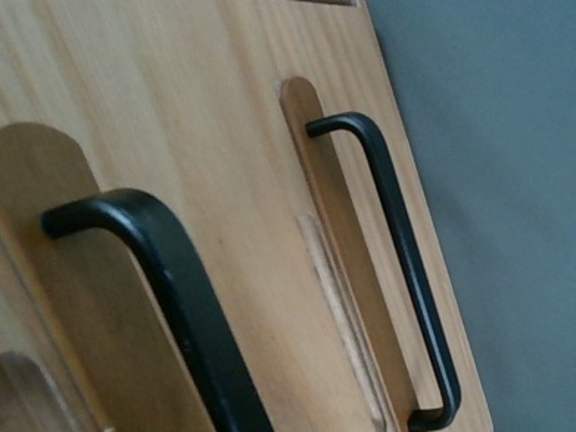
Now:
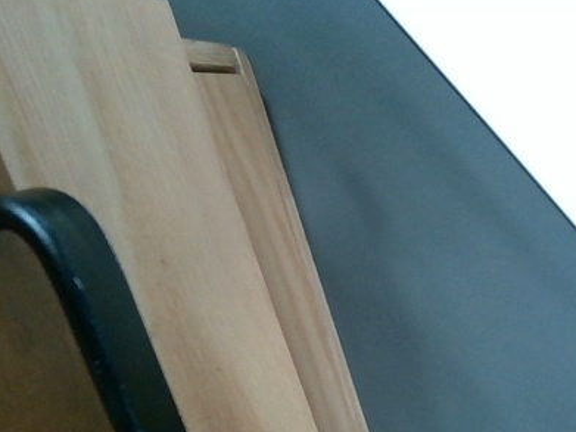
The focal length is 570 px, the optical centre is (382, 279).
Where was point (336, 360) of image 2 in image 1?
[451, 307]
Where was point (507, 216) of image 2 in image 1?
out of view
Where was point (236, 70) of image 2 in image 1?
[354, 3]
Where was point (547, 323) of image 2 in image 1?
out of view
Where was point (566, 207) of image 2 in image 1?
out of view
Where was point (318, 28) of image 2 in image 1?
out of view
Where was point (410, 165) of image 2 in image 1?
[540, 102]
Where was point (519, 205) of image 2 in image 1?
out of view
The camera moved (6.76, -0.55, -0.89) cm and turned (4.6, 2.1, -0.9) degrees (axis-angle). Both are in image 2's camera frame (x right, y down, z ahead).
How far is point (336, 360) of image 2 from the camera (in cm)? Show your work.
In image 1: (451, 307)
Lens distortion: small
Corrected for the turn = (451, 307) rotated by (-4.6, -2.1, 0.9) degrees = (429, 354)
Parallax in x = 429 − 336 = 93 px
Pixels from centre = 429 − 382 = 47 px
Depth = (focal length × move right − pixels from centre × move ahead) / parallax = (570 × 6.76 − 47 × (-0.89)) / 93 = (3853.2 − (-41.83)) / 93 = 3895.03 / 93 = 41.9 cm
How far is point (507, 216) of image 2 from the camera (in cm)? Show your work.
In image 1: out of view, so can't triangulate
Estimated depth ≈ 35.3 cm
